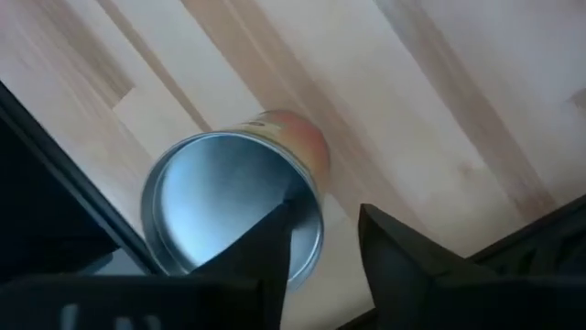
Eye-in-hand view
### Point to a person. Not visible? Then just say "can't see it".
can't see it

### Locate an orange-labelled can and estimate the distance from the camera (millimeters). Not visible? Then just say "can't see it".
<233, 215>, 100 mm

